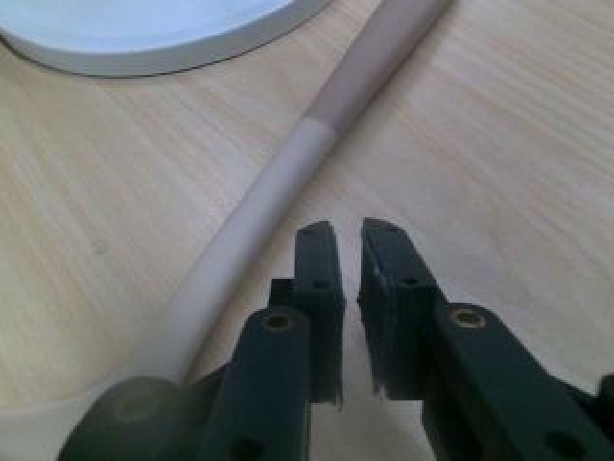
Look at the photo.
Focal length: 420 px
### What's the depth to the handle located at (x=288, y=181)?
137 millimeters.

### The surface at (x=557, y=158) closer than 87 millimeters to the lens? Reply YES or NO.
NO.

### Quick one: the surface at (x=204, y=206) or the surface at (x=56, y=394), which is farther out from the camera?
The surface at (x=204, y=206).

